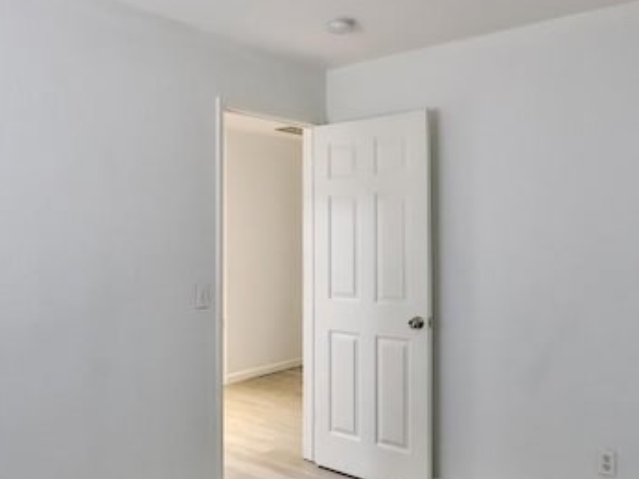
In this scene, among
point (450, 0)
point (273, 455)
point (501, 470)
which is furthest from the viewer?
point (273, 455)

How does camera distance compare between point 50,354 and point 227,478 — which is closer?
point 50,354

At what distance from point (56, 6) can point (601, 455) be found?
306cm

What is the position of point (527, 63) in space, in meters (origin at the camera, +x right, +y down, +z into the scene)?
(0.98, -0.85, 3.20)

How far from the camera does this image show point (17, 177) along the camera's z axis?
2.23 m

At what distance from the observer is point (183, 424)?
2.94 meters

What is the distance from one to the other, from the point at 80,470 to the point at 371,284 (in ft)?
5.95

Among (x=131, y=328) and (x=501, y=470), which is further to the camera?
(x=501, y=470)

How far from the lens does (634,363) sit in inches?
117

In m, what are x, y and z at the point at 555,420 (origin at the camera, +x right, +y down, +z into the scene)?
(1.08, 0.85, 3.15)

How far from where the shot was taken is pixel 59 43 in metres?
2.38

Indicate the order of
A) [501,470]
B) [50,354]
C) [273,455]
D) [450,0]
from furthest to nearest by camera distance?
[273,455], [501,470], [450,0], [50,354]

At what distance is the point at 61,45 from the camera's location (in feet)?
7.82

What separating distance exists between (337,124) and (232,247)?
2.68 m

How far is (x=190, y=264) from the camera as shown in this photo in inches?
117

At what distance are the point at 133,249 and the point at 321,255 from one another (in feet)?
4.40

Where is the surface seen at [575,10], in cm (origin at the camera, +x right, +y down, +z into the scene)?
(112, -103, 300)

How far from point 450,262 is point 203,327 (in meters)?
1.35

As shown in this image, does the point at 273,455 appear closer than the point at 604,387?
No

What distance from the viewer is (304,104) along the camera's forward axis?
12.1 ft

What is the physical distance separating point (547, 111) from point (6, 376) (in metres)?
2.68

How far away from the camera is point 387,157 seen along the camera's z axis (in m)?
3.49

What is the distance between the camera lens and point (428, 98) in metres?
3.50
